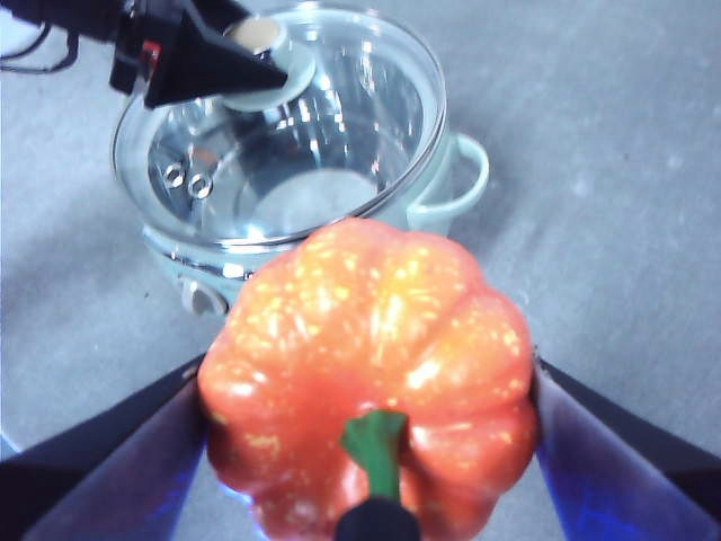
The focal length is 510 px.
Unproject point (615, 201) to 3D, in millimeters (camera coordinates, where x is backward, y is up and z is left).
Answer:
(-457, 61, -220)

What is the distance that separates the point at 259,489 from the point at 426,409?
0.152 ft

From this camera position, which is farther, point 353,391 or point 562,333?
point 562,333

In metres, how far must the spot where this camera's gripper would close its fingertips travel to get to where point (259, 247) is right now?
0.19

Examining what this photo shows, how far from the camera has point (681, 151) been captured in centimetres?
47.6

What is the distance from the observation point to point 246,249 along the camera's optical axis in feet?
1.01

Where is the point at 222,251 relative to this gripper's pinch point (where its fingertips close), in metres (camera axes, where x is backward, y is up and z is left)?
(-0.179, 0.036, 0.090)

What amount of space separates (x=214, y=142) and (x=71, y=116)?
0.28 m

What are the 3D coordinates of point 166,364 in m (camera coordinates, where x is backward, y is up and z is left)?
(-0.427, -0.080, 0.170)

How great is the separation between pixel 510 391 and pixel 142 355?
16.00 inches

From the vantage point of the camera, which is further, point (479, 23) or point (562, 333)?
point (479, 23)

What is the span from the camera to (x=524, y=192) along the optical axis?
0.48 meters

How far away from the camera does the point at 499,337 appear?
9.8 cm

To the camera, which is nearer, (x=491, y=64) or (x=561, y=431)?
(x=561, y=431)

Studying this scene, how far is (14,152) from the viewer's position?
1.967ft

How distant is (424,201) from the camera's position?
13.13 inches

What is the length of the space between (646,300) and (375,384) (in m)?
0.38

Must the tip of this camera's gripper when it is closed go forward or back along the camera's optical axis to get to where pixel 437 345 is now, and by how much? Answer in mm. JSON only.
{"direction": "back", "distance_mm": 37}

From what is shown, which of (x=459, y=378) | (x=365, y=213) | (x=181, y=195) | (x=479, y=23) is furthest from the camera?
(x=479, y=23)

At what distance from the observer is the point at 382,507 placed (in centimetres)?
6.7

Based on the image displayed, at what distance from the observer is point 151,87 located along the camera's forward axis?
1.025 ft

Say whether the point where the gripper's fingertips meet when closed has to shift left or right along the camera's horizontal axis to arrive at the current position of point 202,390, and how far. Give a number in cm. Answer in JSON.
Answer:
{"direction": "left", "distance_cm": 3.2}

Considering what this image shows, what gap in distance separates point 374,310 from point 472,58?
56.2 centimetres

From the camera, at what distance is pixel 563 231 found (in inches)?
17.62

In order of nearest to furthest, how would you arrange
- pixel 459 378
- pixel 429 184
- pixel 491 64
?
1. pixel 459 378
2. pixel 429 184
3. pixel 491 64

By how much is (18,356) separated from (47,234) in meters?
0.14

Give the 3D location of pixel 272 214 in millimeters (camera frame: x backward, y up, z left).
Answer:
(-475, 51, 91)
